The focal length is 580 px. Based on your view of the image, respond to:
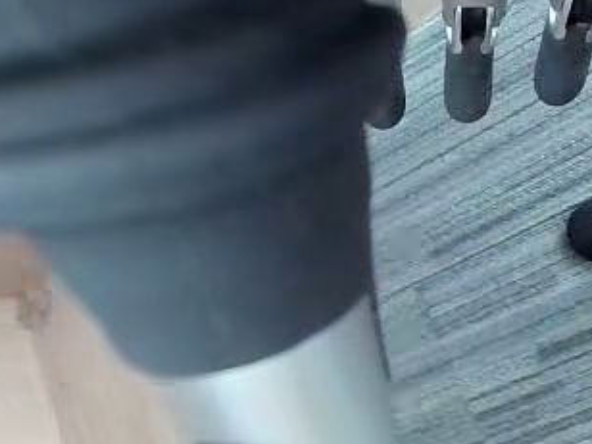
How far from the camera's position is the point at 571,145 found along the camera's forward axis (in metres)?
0.55

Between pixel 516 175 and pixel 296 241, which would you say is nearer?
pixel 296 241

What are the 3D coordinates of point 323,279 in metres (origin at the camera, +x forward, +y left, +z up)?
(0.052, -0.002, -0.005)

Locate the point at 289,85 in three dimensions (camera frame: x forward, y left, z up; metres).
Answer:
(0.046, 0.000, 0.010)

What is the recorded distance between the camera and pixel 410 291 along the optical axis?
0.63 meters

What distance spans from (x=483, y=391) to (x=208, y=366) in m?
0.58

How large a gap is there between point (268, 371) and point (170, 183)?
0.72 inches

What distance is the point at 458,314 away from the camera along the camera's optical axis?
597 mm

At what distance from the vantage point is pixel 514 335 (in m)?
0.56

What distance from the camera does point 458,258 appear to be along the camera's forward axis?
603 millimetres

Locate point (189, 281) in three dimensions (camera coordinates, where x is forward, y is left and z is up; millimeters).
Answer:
(47, 8, -5)

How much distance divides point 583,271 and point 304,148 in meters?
0.56

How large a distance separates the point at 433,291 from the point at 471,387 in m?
0.11

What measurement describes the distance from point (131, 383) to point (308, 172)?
27.52 inches

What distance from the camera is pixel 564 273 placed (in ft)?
1.78

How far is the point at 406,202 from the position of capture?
640 mm

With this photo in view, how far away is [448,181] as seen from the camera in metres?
0.62

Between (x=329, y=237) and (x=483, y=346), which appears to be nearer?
(x=329, y=237)

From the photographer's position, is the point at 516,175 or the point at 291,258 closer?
the point at 291,258

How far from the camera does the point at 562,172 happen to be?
554mm
